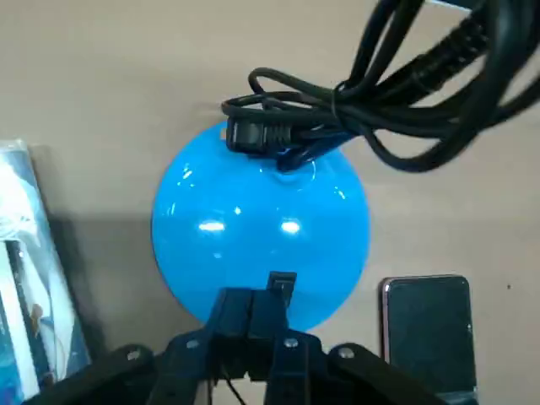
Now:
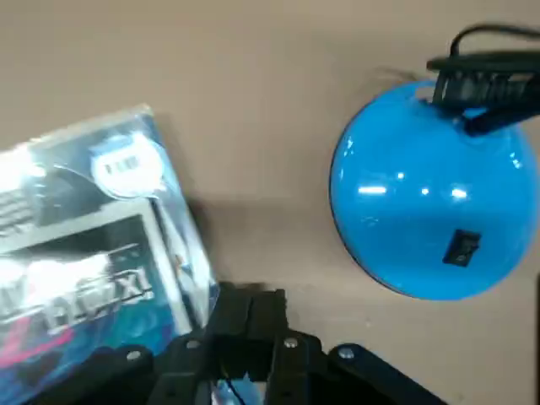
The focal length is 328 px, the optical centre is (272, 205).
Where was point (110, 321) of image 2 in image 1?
out of view
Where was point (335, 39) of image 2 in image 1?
[154, 78]
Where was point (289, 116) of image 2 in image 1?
[105, 159]
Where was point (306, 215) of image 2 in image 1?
[127, 261]
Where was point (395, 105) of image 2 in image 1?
[210, 144]
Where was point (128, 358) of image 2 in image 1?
on the gripper
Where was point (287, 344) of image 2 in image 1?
on the gripper
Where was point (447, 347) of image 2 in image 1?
hidden
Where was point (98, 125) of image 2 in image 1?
out of view
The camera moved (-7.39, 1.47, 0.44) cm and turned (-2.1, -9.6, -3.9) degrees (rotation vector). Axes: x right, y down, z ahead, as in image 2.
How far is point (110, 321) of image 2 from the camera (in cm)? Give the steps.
Match in image 1: out of view, so can't triangulate
Depth: about 15.7 cm
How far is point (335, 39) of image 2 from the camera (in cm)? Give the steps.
Match in image 1: (154, 78)
Lens distortion: small
With the camera's turn undone = (154, 78) rotated by (2.1, 9.6, 3.9) degrees = (221, 64)
Shift in x = 221 - 335 = -114 px
Pixels from centre = 221 - 272 = -51 px
Depth = (focal length * move right - pixels from centre * move ahead) / shift = (328 * (-7.39) - (-51) * 0.44) / (-114) = (-2423.92 - (-22.44)) / (-114) = -2401.48 / (-114) = 21.1 cm
